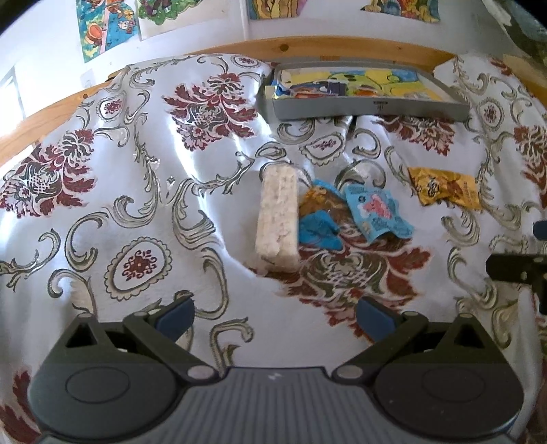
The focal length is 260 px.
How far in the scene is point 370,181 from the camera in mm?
296

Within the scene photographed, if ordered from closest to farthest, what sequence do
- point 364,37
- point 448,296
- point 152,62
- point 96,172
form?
point 448,296, point 96,172, point 152,62, point 364,37

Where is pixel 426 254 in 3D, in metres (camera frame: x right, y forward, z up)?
(0.140, 0.206, -0.016)

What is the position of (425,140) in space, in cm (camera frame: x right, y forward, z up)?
(22.1, 30.7, 14.3)

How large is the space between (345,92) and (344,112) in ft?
0.309

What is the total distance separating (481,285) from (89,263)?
37.4 cm

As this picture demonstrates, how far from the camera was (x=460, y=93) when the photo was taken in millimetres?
339

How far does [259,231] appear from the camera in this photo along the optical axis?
22.0 cm

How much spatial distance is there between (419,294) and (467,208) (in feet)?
0.540

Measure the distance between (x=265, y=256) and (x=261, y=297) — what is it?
36mm

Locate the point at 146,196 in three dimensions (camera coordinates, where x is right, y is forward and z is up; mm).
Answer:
(-158, 279, 49)

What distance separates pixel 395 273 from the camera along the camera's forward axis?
0.199 m

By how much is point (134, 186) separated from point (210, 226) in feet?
0.448

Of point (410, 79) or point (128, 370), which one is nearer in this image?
point (128, 370)

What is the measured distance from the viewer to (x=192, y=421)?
0.139 feet

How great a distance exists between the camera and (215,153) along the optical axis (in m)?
0.322

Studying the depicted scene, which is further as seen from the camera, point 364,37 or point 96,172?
point 364,37

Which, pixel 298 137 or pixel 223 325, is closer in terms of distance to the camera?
pixel 223 325

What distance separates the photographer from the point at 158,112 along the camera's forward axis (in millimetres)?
313

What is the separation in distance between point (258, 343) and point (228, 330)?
2.4 centimetres

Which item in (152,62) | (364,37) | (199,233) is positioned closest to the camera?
(199,233)

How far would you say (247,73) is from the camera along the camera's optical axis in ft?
1.337

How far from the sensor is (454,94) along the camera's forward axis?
34.5 cm
